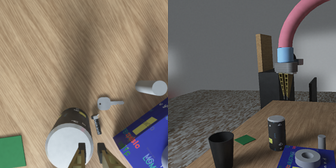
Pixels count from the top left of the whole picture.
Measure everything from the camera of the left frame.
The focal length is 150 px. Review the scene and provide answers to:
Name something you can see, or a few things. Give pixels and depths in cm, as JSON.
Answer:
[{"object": "box", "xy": [150, 141], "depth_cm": 26.1}, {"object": "key", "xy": [106, 103], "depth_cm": 31.0}, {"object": "bolt", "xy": [97, 123], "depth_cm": 30.3}, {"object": "can", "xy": [69, 138], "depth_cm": 19.1}, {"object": "tile", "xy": [8, 152], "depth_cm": 31.0}, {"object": "cylinder", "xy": [151, 87], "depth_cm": 24.0}]

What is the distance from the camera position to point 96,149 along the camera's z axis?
1.038 ft

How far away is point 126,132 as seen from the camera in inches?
11.68

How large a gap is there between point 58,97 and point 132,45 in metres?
0.19

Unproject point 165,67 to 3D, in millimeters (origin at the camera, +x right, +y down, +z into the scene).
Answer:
(172, -34, 314)

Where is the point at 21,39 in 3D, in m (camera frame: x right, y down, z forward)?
(-0.131, -0.094, 0.307)

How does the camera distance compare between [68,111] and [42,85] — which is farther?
[42,85]

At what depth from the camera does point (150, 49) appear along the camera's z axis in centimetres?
31.3

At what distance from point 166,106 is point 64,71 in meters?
0.21

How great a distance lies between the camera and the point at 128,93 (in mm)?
314

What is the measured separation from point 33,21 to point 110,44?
0.558 feet

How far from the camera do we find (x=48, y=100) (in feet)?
1.02

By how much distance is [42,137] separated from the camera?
1.028 feet

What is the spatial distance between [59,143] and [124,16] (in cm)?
27.7

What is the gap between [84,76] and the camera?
0.31m

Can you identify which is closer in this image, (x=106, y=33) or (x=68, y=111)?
(x=68, y=111)

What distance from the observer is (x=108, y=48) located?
1.021ft

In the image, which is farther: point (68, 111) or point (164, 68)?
point (164, 68)
